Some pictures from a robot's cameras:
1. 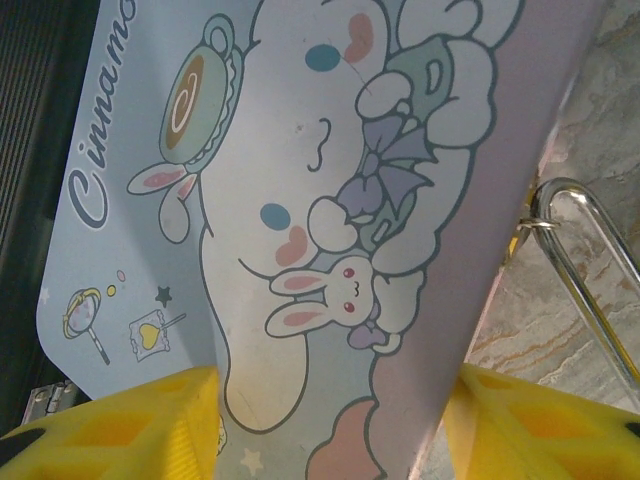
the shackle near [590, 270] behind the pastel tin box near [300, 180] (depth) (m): 0.035
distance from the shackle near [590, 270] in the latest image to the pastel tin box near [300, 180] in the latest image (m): 0.097
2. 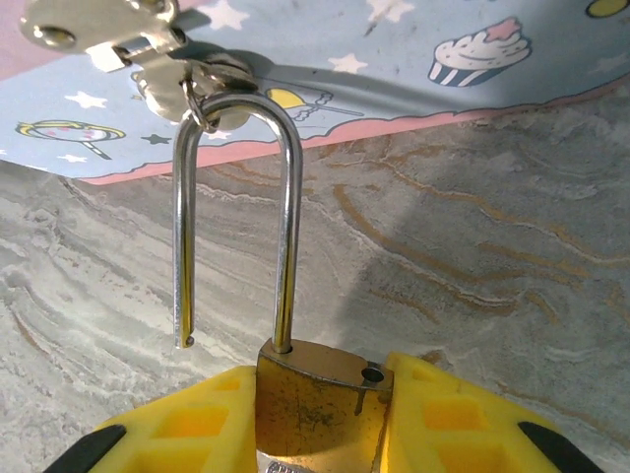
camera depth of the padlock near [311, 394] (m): 0.076
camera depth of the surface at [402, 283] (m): 0.097
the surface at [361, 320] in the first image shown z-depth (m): 0.078
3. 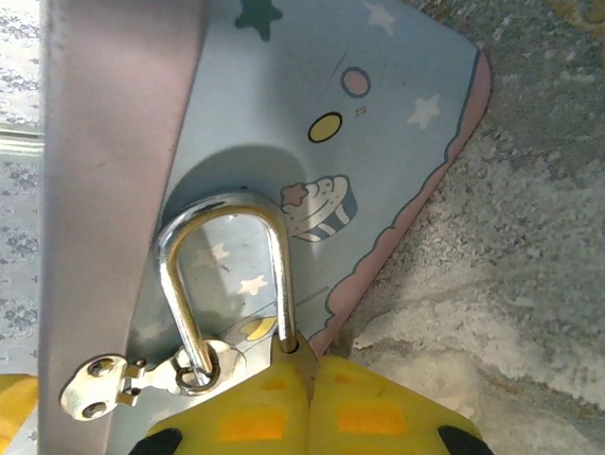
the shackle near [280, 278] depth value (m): 0.090
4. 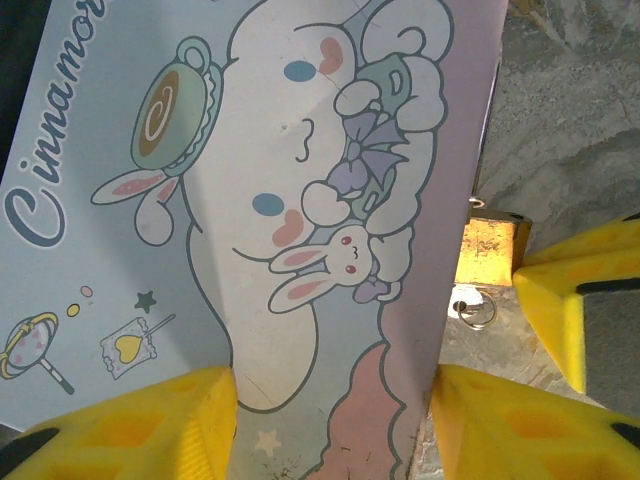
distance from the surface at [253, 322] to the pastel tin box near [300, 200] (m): 0.029
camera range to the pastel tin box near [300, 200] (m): 0.085
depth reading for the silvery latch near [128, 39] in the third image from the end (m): 0.062
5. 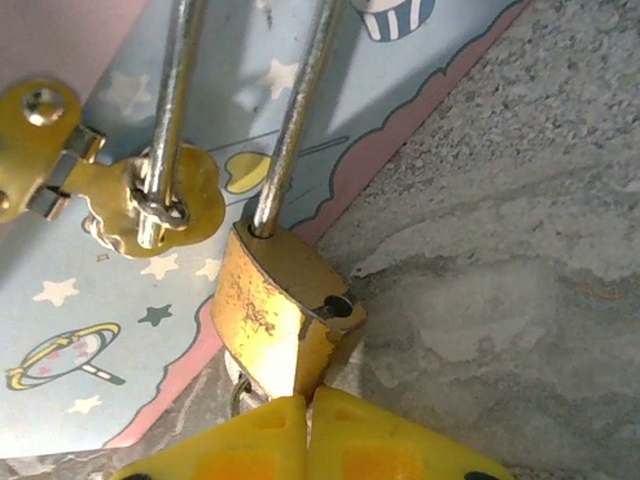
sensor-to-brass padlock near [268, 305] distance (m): 0.089
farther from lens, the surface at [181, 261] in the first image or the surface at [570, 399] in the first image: surface at [181, 261] in the first image
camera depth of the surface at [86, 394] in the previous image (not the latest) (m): 0.095
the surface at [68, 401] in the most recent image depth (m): 0.111
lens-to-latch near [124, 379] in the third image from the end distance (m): 0.090
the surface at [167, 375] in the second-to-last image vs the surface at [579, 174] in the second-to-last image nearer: surface at [167, 375] in the second-to-last image
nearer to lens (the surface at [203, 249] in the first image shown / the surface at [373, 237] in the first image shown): surface at [373, 237] in the first image shown
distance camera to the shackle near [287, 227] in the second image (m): 0.079
